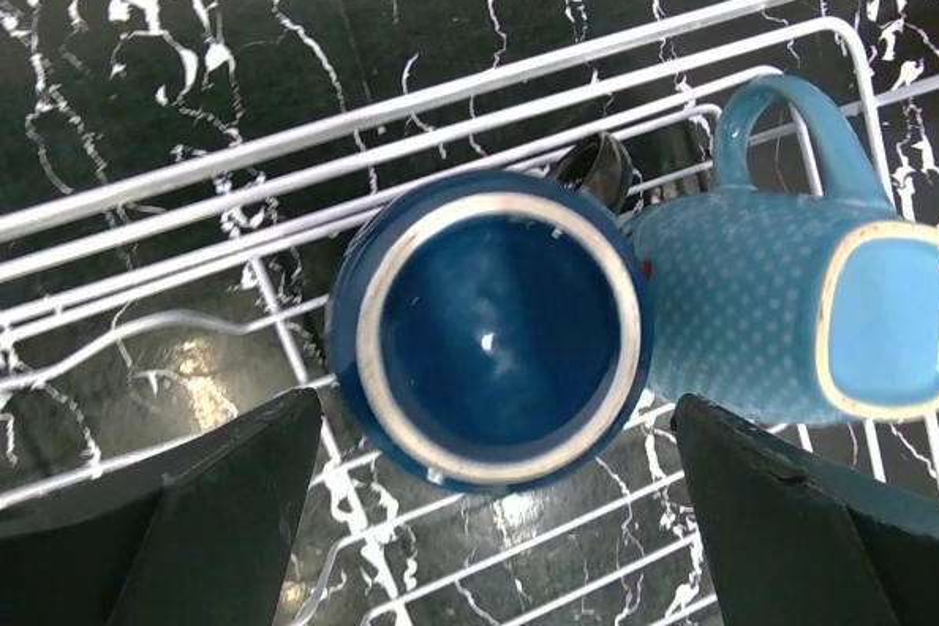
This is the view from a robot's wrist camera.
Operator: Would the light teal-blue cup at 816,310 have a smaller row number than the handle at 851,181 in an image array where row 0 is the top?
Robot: no
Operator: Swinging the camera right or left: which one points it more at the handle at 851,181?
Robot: right
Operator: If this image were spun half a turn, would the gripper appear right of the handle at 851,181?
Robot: yes
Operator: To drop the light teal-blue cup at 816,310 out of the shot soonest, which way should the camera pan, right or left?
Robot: left
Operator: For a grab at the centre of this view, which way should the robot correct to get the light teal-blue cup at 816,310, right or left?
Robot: right
